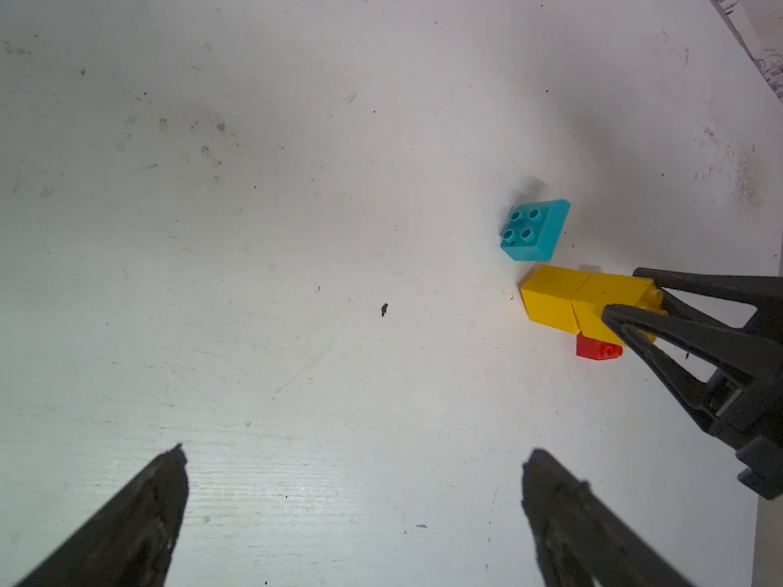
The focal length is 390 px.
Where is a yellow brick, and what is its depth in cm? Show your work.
Pixel: (555, 283)
Edges: (547, 325), (558, 267)
Size in pixels = sqrt((558 - 547)^2 + (325 - 267)^2) = 59 px
Actual size: about 4.3 cm
Distance from the camera = focal length * actual size / size in pixels = 390 * 4.3 / 59 = 28.4 cm
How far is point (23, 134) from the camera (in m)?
0.167
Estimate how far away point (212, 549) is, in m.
0.202
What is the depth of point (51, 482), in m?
0.171
